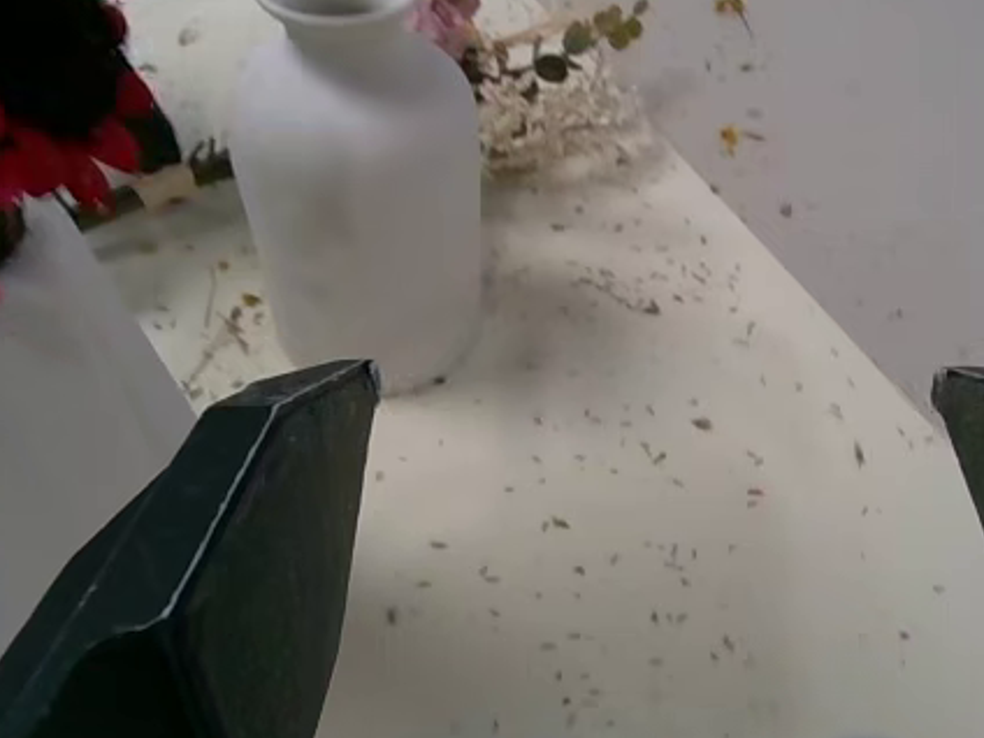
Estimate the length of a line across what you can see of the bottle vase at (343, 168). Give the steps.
Real size ≈ 7.3 cm
Edges: (236, 172), (482, 165)
Size in pixels = √((482 - 236)² + (172 - 165)²) = 246 px
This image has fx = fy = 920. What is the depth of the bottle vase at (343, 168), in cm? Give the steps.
Distance = focal length · real size / size in pixels = 920 · 7.3 / 246 = 27.3 cm
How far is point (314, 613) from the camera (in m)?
0.077
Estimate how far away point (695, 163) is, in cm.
44.8
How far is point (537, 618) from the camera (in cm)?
27.4
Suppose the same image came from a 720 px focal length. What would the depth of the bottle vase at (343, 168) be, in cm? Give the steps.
Distance = focal length · real size / size in pixels = 720 · 7.3 / 246 = 21.4 cm
